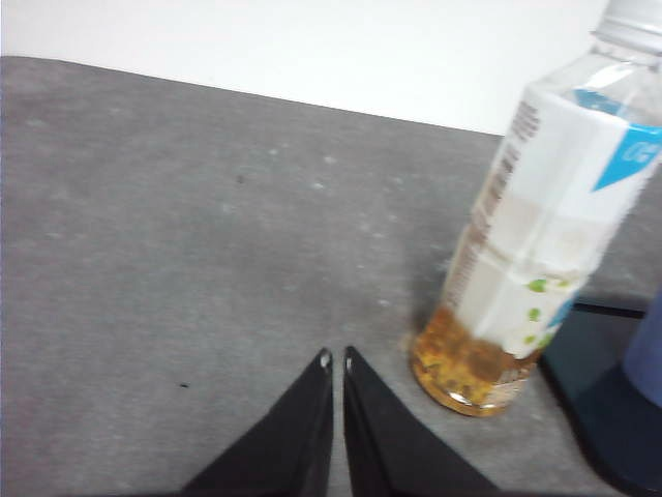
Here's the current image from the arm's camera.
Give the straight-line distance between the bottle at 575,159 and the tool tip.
12.8 centimeters

